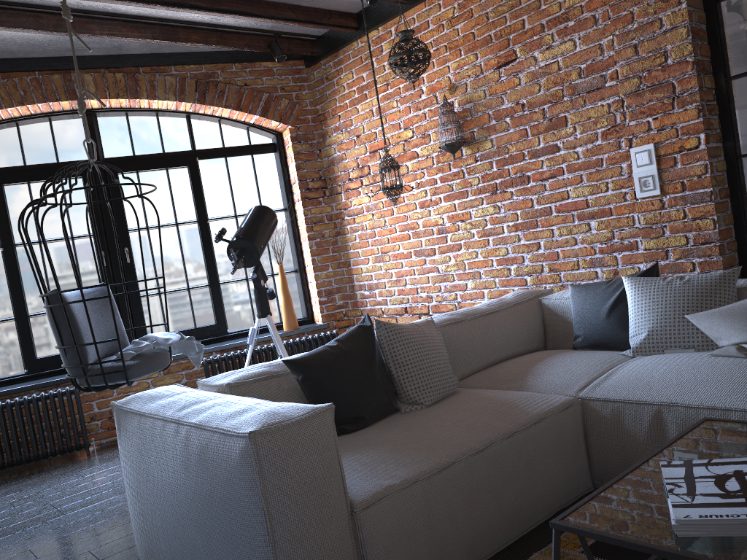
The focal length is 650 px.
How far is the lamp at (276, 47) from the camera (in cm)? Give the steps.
Edges: (274, 35), (286, 60)
True size: about 19.9 cm
Apparent size = sqrt((286 - 274)^2 + (60 - 35)^2) = 28 px
Distance = focal length * true size / apparent size = 650 * 19.9 / 28 = 462.0 cm
